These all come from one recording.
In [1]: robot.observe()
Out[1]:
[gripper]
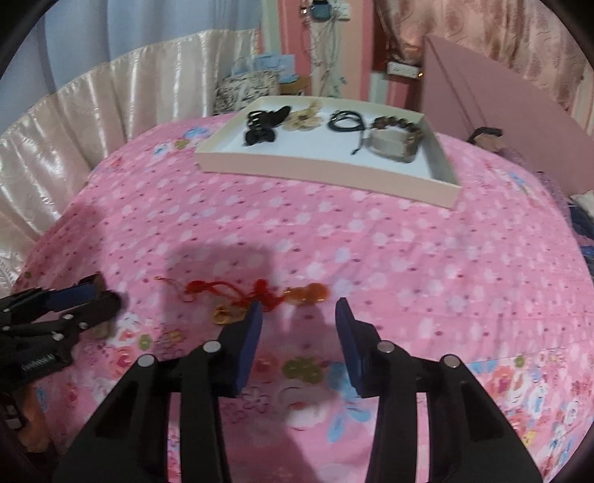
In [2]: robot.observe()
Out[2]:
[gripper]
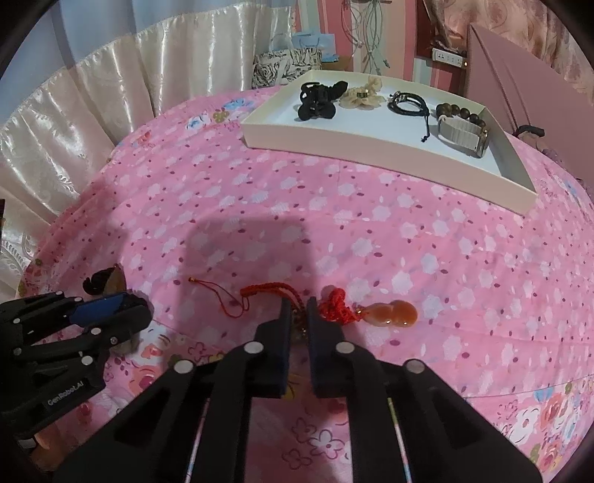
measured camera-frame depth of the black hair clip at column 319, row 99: 0.249 meters
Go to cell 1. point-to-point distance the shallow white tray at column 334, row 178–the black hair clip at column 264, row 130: 0.143 meters
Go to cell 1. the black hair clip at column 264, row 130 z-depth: 0.303 meters
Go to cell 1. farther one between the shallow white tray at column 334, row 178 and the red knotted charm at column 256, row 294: the shallow white tray
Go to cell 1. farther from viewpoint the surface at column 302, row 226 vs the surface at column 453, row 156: the surface at column 453, row 156
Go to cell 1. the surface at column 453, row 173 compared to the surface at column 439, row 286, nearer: the surface at column 439, row 286
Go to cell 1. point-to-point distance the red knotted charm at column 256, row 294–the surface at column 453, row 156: 0.351 meters
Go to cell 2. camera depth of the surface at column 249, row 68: 0.493 meters
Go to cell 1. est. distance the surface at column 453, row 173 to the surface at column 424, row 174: 0.052 meters
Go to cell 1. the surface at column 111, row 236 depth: 0.220 meters
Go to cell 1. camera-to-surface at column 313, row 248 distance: 0.199 meters
